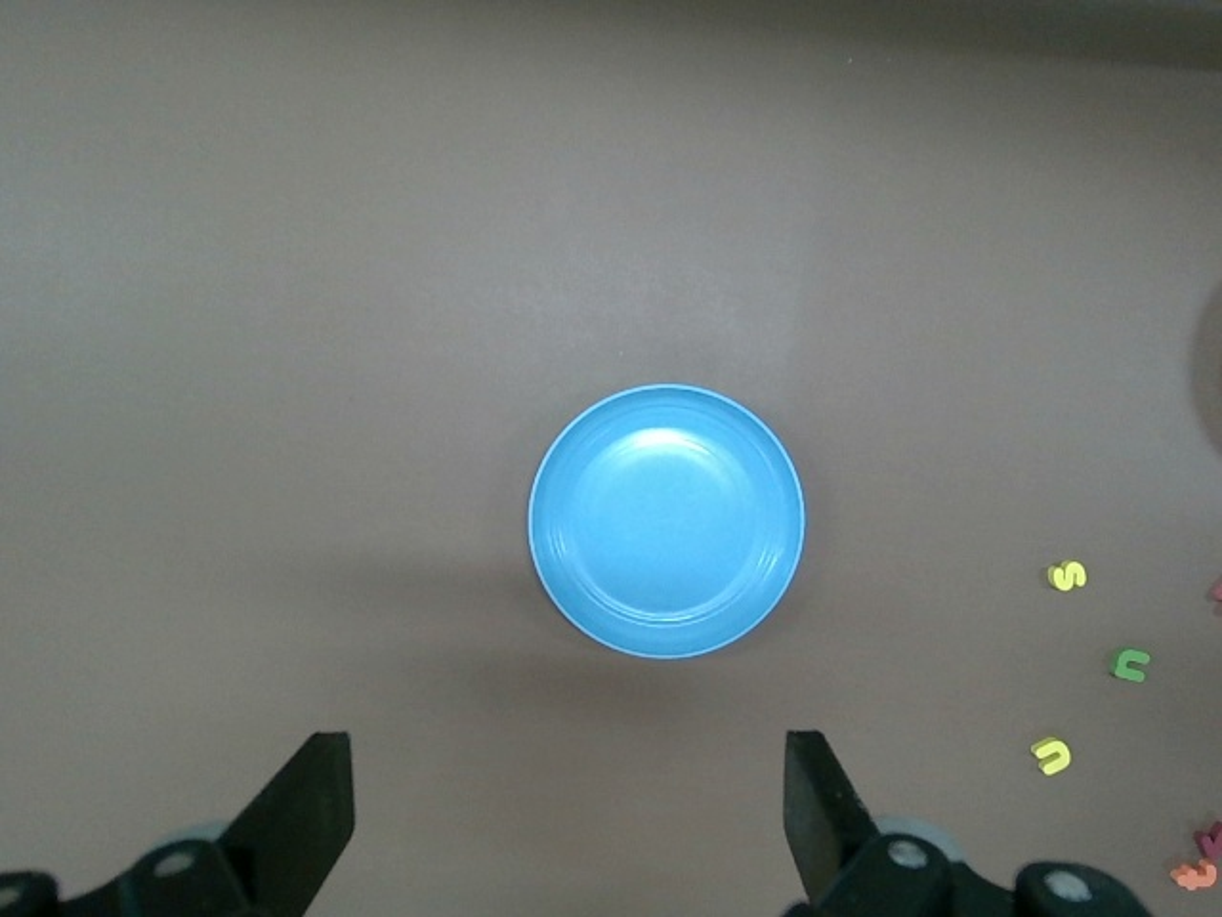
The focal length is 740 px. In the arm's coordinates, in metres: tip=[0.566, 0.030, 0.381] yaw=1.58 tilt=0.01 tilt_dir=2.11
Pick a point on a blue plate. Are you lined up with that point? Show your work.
Blue plate: pixel (669, 516)
Spot straight below the gripper: (599, 509)
Error right in the image ≈ 0.052 m
Error up in the image ≈ -0.007 m
Image right, in the arm's axes = (cos(yaw), sin(yaw)) = (cos(1.58), sin(1.58)) = (-0.009, 1.000)
Image up, in the arm's axes = (-sin(yaw), cos(yaw)) = (-1.000, -0.009)
Move = error right * image right + error up * image up = 0.052 * (-0.009, 1.000) + (-0.007) * (-1.000, -0.009) = (0.007, 0.052) m
New position = tip + move = (0.566, 0.030) + (0.007, 0.052) = (0.573, 0.082) m
Distance to move = sqrt(0.007^2 + 0.052^2) = 0.052 m
Lined up (within 0.02 m)? 0.052 >= 0.02, so no
